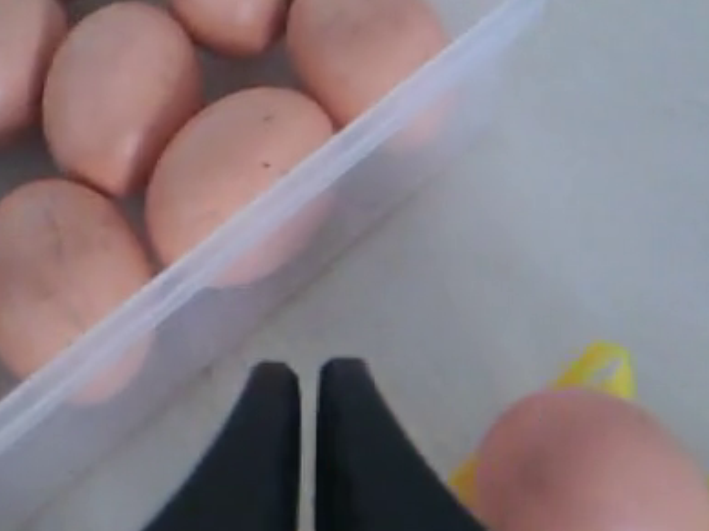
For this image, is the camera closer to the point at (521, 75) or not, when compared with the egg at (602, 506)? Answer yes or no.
no
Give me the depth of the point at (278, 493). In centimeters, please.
8.8 cm
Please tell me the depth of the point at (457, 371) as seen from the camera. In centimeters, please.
23.3 cm
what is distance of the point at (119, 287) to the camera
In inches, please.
7.9 in
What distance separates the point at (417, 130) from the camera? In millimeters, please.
228 mm
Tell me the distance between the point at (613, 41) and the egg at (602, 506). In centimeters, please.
16.4 cm
